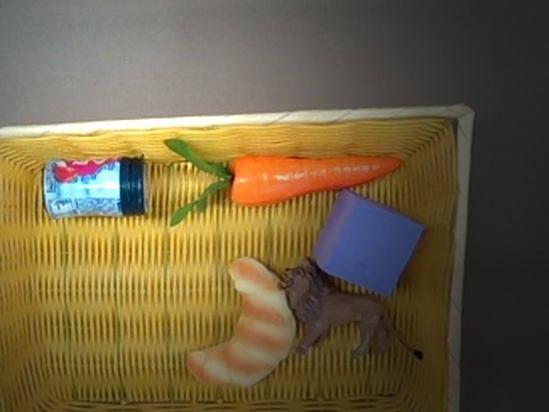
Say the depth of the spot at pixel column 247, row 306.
The depth of the spot at pixel column 247, row 306 is 0.554 m.
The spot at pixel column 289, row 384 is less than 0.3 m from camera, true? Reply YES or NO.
NO
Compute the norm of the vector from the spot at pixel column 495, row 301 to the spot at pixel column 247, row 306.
The segment joining the spot at pixel column 495, row 301 and the spot at pixel column 247, row 306 has a length of 0.221 m.
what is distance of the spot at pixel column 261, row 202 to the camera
From the lens, the spot at pixel column 261, row 202 is about 0.537 m away.
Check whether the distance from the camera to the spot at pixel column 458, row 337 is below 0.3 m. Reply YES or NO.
NO
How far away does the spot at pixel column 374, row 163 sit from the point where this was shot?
The spot at pixel column 374, row 163 appears at a camera distance of 0.546 m.
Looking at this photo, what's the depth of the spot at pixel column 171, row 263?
Measured from the camera, the spot at pixel column 171, row 263 is 0.568 m away.
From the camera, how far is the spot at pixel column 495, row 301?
By my estimate, the spot at pixel column 495, row 301 is 0.586 m from the camera.
